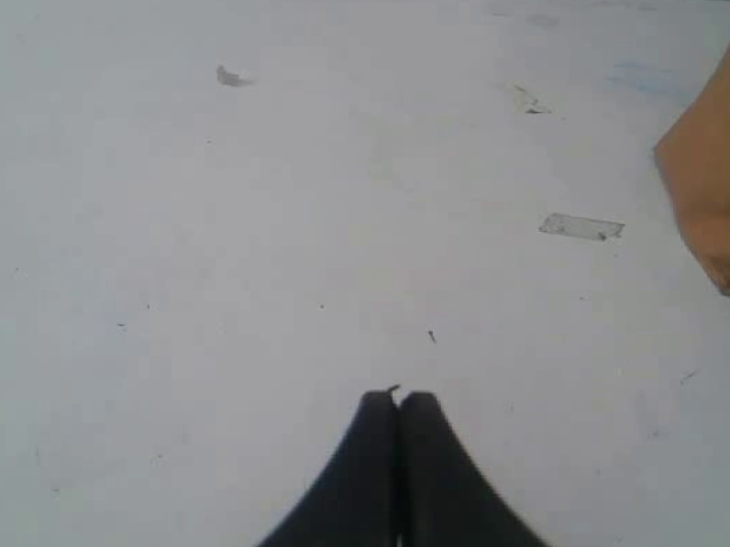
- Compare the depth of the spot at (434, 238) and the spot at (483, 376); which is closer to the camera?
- The spot at (483, 376)
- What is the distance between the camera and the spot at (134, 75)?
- Roughly 48.8 centimetres
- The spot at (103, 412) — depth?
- Roughly 27.9 centimetres
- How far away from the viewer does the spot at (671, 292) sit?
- Roughly 36.8 centimetres
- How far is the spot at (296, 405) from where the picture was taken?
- Roughly 28.9 centimetres
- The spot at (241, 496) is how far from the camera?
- Roughly 25.7 centimetres
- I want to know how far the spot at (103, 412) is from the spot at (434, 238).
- Roughly 19.3 centimetres
